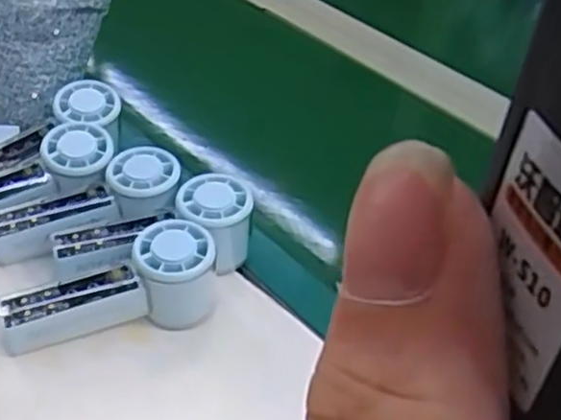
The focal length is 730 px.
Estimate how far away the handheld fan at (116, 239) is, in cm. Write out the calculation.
Edge pixels: (50, 236), (249, 231)
Real size ~ 14.8 cm
Size in pixels = sqrt((249 - 50)**2 + (236 - 231)**2) = 199 px
Distance from the camera = focal length * real size / size in pixels = 730 * 14.8 / 199 = 54.3 cm
